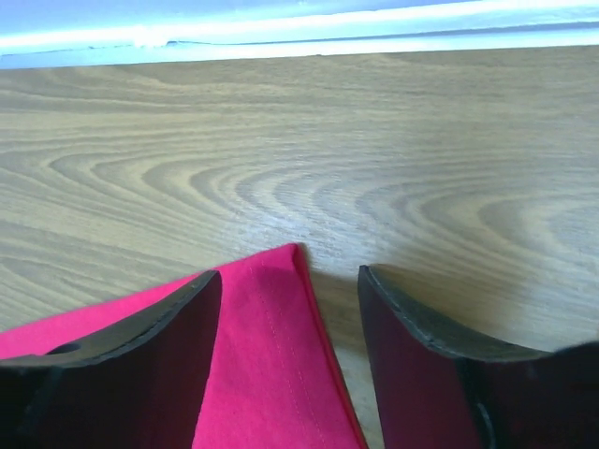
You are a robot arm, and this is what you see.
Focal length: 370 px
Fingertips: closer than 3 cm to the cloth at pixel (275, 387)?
no
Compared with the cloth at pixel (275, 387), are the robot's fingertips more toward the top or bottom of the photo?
top
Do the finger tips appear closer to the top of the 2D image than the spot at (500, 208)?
no
